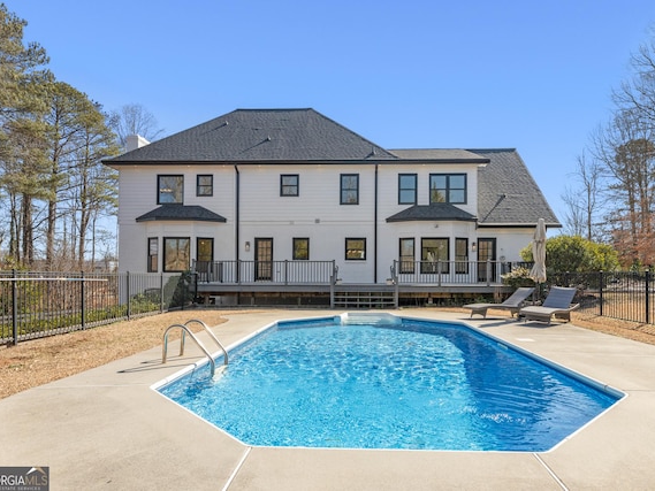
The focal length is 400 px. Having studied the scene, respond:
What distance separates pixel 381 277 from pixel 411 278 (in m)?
1.45

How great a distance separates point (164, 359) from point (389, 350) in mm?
4909

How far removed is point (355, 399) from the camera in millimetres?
5918

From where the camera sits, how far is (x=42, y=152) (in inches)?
862

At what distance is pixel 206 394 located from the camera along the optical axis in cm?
598

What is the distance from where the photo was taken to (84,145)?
28940 mm

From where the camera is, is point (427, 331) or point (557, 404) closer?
point (557, 404)

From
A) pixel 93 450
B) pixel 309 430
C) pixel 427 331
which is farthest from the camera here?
pixel 427 331

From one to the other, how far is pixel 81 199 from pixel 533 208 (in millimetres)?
29740

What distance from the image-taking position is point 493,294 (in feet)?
57.9

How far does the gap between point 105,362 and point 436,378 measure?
573 centimetres

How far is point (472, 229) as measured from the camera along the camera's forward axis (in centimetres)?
1920

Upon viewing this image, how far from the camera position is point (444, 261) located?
1708cm

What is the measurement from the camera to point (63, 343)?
896cm

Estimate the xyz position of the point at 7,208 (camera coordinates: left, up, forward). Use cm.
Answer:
(2101, 243, 2735)

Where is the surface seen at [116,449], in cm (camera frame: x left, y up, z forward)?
(182, -176, 356)

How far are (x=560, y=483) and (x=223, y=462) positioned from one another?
257cm

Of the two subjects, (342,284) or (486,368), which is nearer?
(486,368)

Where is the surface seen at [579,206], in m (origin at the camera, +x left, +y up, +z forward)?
(-22.67, 3.52, 35.12)

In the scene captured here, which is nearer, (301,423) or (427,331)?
(301,423)

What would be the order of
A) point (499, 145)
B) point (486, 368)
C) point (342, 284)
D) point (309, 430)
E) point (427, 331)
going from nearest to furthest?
point (309, 430) < point (486, 368) < point (427, 331) < point (342, 284) < point (499, 145)

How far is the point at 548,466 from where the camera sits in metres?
3.15

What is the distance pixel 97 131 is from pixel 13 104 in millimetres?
10304
